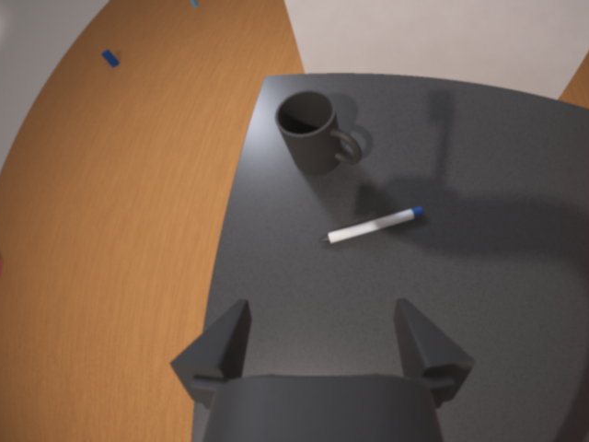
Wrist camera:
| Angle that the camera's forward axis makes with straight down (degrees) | 23° |
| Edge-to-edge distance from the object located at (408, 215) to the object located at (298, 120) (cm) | 7.2cm |
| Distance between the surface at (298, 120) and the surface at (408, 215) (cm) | 18.6cm |
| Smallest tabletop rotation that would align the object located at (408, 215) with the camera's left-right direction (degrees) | 12° |
